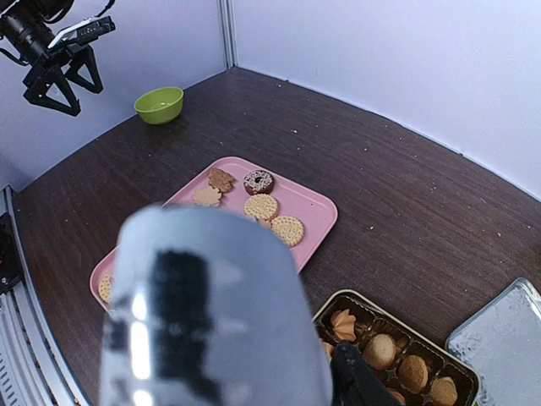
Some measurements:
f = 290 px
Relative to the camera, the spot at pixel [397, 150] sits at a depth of 498 millimeters.
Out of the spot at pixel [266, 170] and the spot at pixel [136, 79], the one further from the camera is the spot at pixel [136, 79].
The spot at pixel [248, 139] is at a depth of 525 millimeters.
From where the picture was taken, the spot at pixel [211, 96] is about 662 millimeters away.
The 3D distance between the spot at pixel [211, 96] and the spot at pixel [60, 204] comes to 427 millimeters.
